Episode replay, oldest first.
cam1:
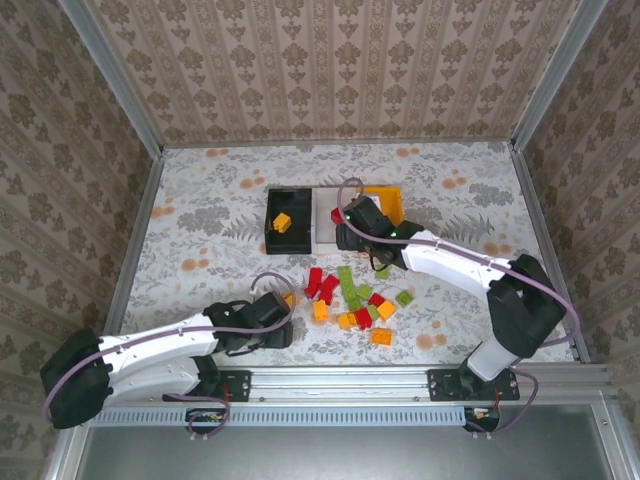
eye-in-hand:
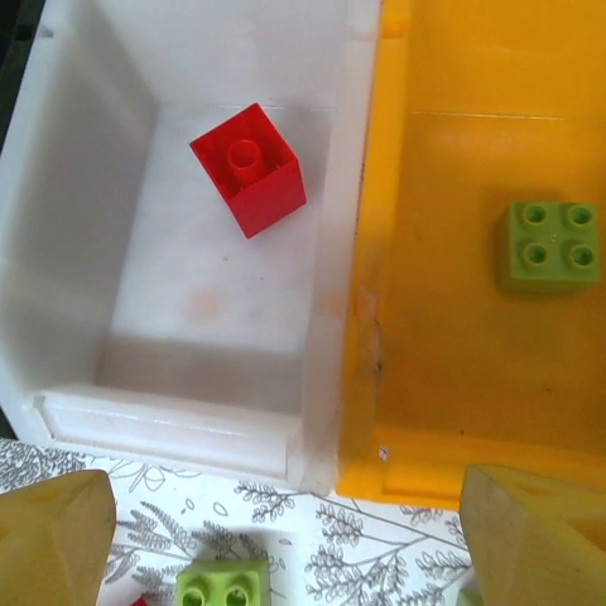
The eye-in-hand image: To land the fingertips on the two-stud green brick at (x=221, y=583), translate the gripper 2 cm to the left, 10 cm down and 5 cm forward.
